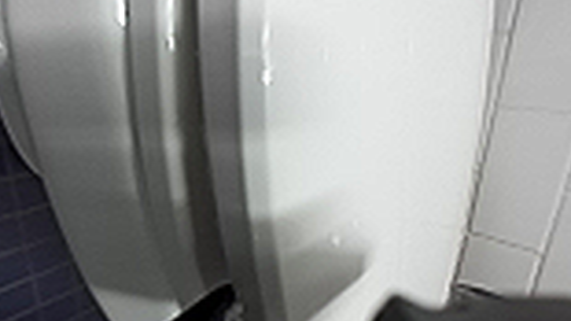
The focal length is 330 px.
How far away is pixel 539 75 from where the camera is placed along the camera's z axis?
342mm

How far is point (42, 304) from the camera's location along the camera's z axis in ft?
1.588

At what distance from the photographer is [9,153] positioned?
424 millimetres

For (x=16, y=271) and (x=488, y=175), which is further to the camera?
(x=16, y=271)

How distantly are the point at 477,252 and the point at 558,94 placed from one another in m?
0.196

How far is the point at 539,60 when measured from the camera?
34.1 centimetres

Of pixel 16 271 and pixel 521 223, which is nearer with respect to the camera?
pixel 521 223

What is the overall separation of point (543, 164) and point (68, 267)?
0.653 metres

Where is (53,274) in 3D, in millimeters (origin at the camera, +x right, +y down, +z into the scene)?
(-351, 173, 490)

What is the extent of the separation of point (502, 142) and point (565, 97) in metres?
0.068

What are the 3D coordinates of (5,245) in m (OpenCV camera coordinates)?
(-0.378, 0.114, 0.437)

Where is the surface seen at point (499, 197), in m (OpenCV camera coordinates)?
(0.246, 0.043, 0.380)

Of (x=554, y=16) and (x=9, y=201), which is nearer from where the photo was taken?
(x=554, y=16)

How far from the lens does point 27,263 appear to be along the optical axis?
0.461 meters

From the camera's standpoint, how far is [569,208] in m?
0.344

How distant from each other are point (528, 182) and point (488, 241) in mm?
83

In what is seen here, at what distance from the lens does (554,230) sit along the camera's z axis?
0.355 m

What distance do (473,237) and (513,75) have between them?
7.54 inches

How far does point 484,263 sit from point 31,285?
61.7 centimetres

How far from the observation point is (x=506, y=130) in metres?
0.366

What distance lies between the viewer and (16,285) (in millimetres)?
454
